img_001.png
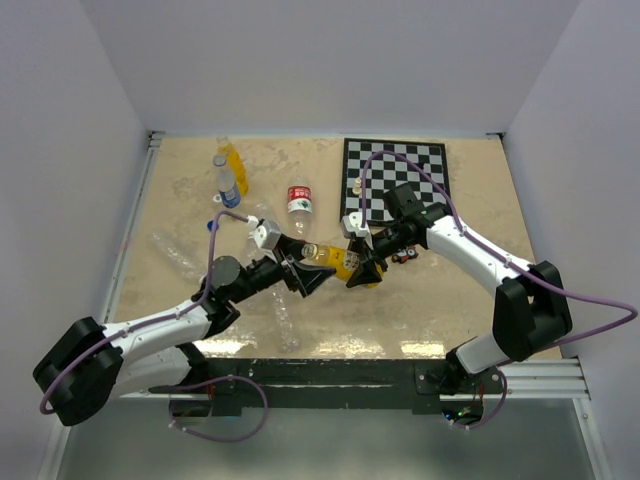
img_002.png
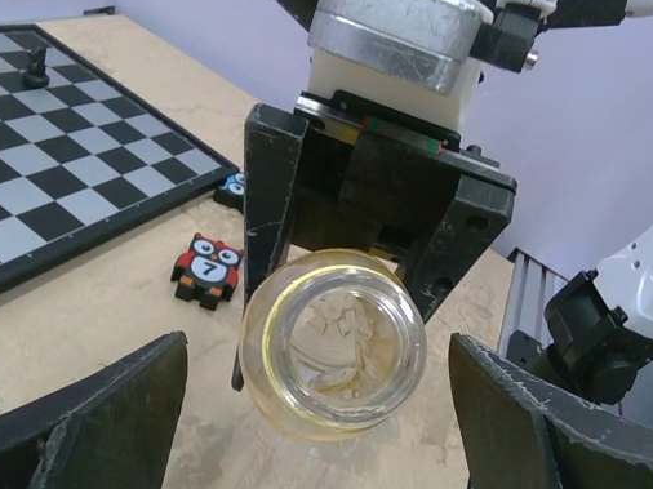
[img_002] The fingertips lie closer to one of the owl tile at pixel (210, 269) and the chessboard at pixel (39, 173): the owl tile.
